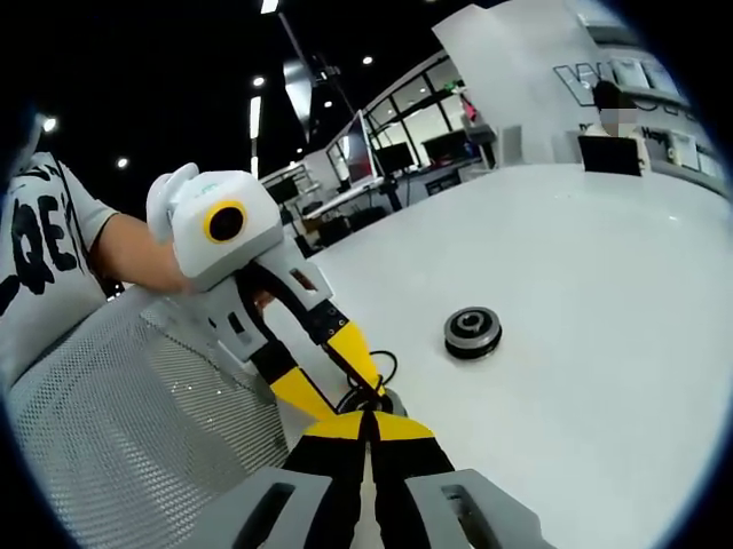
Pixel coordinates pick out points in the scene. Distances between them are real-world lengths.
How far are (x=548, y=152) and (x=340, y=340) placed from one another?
7.895ft

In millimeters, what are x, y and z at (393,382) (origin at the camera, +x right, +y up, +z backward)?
(18, -68, -169)

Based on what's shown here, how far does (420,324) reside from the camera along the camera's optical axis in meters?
0.216

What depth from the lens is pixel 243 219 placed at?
0.127 m

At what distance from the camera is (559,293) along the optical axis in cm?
16.6

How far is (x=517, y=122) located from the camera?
145.9cm

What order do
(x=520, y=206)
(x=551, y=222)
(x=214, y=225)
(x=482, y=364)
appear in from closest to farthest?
(x=214, y=225), (x=482, y=364), (x=551, y=222), (x=520, y=206)

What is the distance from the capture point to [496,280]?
0.223m

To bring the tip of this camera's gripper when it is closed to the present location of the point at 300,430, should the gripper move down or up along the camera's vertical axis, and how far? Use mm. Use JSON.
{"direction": "down", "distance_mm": 45}

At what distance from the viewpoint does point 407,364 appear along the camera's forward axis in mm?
180

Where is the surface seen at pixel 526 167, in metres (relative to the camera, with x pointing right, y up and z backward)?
(0.640, 0.503, -0.735)

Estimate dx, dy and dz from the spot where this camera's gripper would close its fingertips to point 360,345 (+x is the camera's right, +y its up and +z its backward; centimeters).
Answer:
(-0.9, 2.9, -1.6)

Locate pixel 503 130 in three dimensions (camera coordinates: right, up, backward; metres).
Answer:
(0.906, 1.082, -1.175)

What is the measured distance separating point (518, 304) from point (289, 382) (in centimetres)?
18.8

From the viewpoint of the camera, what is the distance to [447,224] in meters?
0.434

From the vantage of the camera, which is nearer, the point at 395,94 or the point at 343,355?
the point at 343,355

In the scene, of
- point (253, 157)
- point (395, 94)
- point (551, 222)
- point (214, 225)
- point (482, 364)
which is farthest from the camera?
point (253, 157)

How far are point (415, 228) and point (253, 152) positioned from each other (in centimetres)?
424.0

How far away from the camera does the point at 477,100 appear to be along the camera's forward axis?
1591 mm

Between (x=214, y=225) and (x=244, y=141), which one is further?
(x=244, y=141)

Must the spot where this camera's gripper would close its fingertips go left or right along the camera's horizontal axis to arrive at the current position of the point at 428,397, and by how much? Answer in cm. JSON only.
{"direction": "right", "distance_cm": 3.6}

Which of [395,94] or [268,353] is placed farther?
[395,94]

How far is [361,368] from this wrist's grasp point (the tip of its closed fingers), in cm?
2.1

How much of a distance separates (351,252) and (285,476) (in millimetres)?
491

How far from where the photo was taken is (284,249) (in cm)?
16.9

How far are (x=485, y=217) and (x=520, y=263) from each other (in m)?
0.200

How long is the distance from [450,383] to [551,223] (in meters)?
0.305
